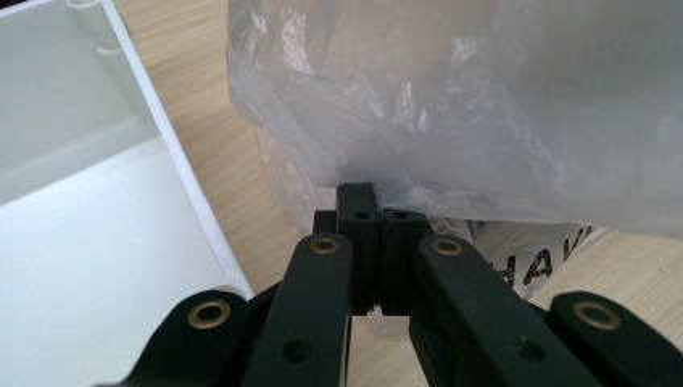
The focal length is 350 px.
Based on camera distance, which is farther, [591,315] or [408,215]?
[408,215]

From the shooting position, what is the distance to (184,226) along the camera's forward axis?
19.4cm

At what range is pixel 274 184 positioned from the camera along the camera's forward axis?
0.638 ft

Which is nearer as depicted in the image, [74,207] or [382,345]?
[382,345]

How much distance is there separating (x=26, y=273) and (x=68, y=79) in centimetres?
10.6

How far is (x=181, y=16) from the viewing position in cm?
28.4

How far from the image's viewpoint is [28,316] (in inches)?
6.82

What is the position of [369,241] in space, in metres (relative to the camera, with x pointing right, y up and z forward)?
(0.007, -0.011, 0.085)

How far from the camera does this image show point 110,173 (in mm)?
211

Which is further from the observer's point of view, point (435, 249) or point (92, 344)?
point (92, 344)

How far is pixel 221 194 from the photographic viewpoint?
202 mm

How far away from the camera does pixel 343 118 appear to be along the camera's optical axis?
0.357ft

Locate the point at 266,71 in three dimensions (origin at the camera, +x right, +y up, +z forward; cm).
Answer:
(-2.6, 4.2, 12.0)

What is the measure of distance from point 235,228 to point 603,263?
0.20m

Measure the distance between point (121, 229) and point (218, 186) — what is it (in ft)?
0.19

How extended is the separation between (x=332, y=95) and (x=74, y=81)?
0.17 metres

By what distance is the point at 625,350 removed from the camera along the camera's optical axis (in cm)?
5.2

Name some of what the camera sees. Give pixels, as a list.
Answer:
- bag (484, 104)
